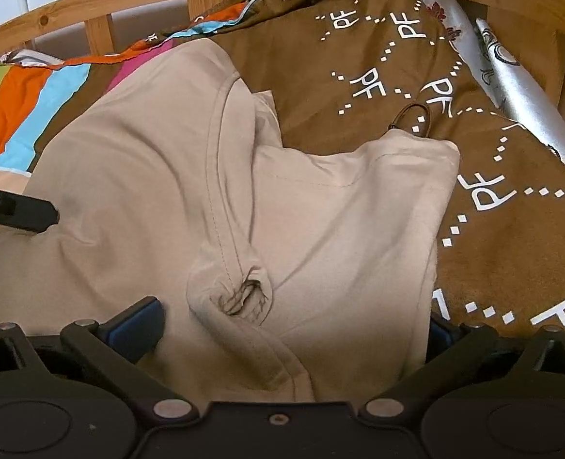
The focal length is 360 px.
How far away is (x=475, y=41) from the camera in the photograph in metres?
0.302

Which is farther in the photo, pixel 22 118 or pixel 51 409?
pixel 22 118

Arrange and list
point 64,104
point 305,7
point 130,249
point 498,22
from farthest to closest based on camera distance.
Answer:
point 64,104 > point 305,7 > point 498,22 > point 130,249

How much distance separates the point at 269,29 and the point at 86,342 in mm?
400

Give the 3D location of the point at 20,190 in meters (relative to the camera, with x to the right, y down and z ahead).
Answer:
(-0.293, -0.041, 0.325)

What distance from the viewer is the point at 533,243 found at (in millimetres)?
133

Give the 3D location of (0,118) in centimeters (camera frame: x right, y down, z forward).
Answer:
(-45.5, -17.4, 43.0)

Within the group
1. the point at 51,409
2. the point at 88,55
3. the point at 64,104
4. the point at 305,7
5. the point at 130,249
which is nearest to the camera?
the point at 51,409

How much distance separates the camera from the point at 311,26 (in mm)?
335

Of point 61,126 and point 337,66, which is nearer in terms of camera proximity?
point 337,66

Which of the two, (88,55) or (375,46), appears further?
(88,55)

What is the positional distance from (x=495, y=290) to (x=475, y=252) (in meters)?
0.025

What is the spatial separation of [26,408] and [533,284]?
16.2 centimetres

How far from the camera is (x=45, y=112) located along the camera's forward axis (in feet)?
1.409

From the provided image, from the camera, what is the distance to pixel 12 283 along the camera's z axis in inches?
5.48

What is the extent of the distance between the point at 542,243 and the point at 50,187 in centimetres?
26.1

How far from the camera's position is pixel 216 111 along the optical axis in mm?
206

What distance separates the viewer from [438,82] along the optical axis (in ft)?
0.782

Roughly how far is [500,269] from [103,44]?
0.647m

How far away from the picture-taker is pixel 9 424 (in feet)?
0.137

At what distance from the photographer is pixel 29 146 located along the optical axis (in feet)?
1.241

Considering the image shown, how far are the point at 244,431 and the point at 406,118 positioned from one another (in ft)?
0.765

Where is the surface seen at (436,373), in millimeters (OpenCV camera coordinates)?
(32, 30, 67)
